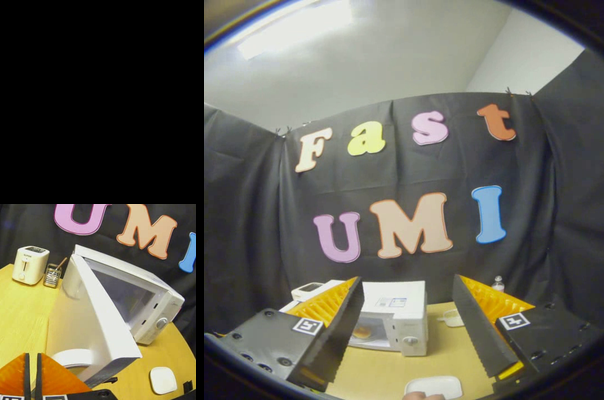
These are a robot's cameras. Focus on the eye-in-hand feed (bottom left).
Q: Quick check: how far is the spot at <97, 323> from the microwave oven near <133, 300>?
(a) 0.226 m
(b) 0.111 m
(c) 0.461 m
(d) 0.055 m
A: (c)
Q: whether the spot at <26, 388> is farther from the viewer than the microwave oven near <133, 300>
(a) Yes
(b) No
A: (b)
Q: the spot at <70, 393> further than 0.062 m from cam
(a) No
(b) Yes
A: (b)
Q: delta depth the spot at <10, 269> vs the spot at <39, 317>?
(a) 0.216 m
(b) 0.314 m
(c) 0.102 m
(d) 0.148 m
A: (a)
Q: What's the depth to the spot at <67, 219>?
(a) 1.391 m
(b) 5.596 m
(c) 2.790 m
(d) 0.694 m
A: (d)
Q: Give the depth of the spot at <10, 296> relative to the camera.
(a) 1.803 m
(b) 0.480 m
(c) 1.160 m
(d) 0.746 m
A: (b)
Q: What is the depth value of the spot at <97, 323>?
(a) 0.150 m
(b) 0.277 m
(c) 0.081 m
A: (a)
